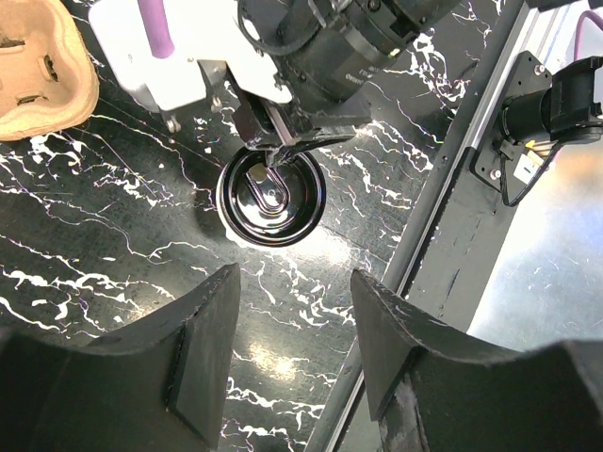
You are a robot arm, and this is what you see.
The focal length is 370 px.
Query: If you want to line up with the lid, is it a left or a right move?
Result: left
Query: how far forward along the gripper's axis is the lid relative to the finger tips
Report lengths in centimeters. Digits only.
Result: 13.5
